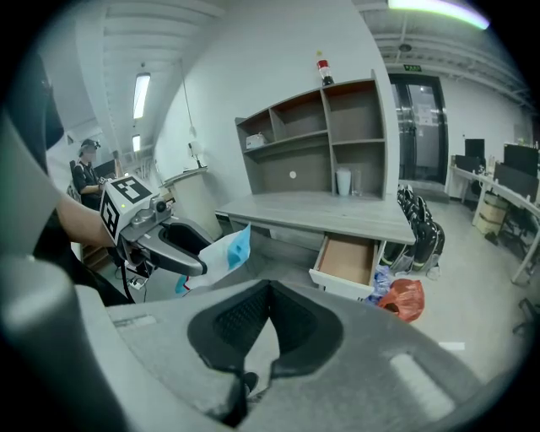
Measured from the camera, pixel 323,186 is 78.6 cm away.
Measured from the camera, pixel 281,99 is 65.8 cm away.
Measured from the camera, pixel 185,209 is 111.6 cm away.
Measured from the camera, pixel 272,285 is 10.0 cm away.
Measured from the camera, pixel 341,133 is 57.9 cm away.
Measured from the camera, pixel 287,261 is 95.7 cm away.
